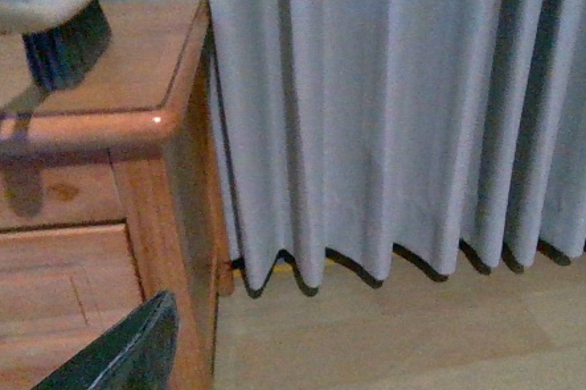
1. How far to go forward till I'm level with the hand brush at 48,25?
About 34 centimetres.
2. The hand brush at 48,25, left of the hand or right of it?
Going by the photo, left.
